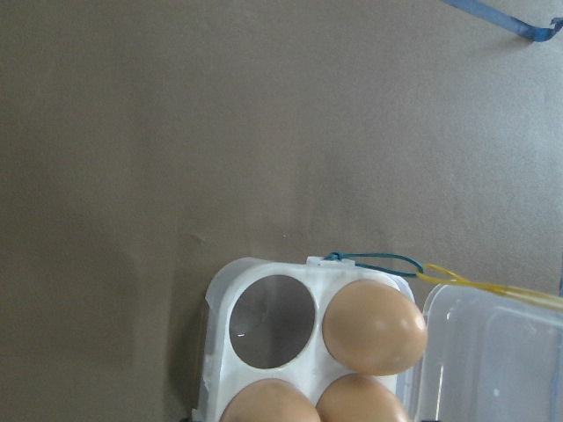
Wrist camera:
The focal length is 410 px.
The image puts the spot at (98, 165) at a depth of 0.182 meters.
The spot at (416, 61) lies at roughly 0.256 meters from the camera.
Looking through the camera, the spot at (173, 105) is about 0.195 meters away.
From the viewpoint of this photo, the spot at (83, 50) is 0.178 meters away.
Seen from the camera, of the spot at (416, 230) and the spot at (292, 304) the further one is the spot at (416, 230).
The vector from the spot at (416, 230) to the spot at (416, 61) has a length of 0.107 meters.
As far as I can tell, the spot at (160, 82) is 0.192 meters from the camera.
